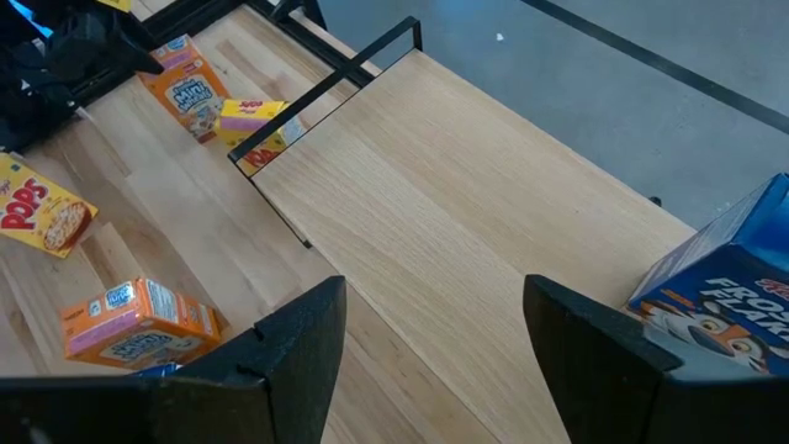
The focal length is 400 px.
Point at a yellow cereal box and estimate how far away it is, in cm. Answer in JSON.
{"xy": [47, 216], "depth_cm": 46.4}
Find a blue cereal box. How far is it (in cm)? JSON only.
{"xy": [710, 296], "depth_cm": 17.9}
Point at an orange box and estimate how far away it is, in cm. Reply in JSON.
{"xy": [141, 327], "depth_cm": 32.8}
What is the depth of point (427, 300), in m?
0.277
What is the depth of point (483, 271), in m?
0.282
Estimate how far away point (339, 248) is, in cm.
30.1
